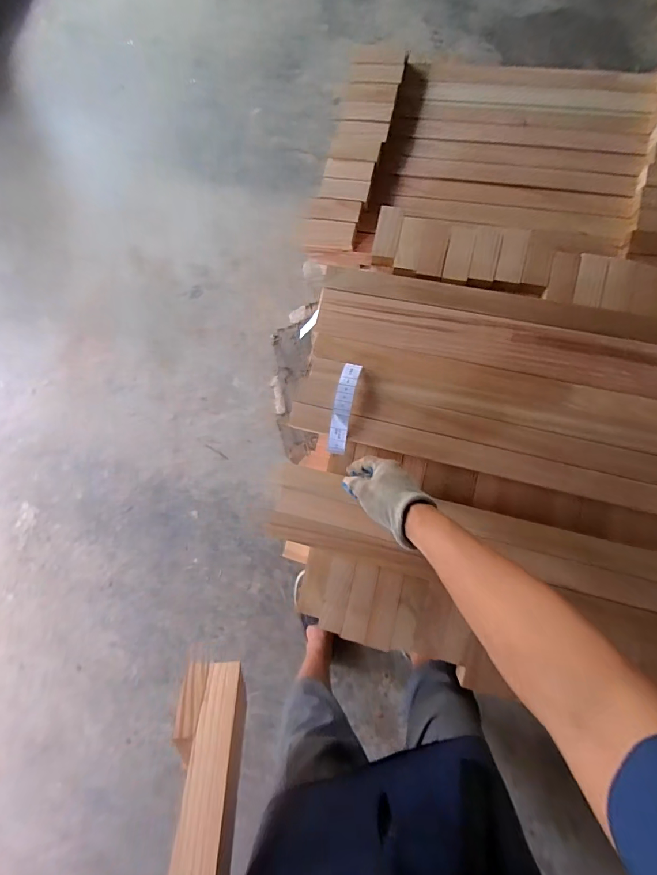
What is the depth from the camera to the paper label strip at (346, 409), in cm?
66.2
